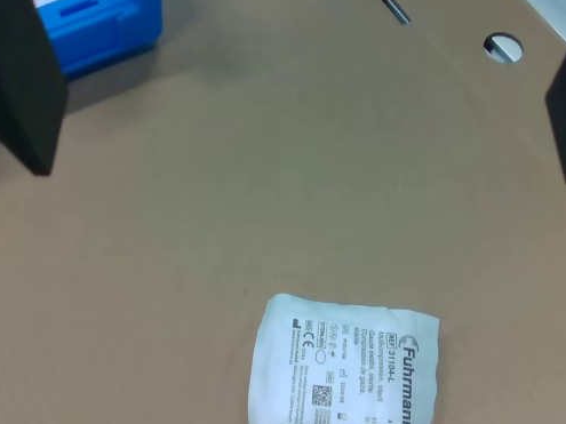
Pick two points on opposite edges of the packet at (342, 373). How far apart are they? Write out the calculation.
Actual size ≈ 8.4 cm
Edges: (251, 370), (435, 377)
Size in pixels = √((435 − 251)² + (377 − 370)²) = 184 px
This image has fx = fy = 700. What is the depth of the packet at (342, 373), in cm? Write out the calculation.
Depth = focal length × actual size ÷ size in pixels = 700 × 8.4 ÷ 184 = 32.0 cm
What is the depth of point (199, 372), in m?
0.337
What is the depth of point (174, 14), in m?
0.457
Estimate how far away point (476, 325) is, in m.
0.355
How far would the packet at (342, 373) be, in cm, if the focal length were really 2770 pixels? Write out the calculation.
Depth = focal length × actual size ÷ size in pixels = 2770 × 8.4 ÷ 184 = 126.5 cm
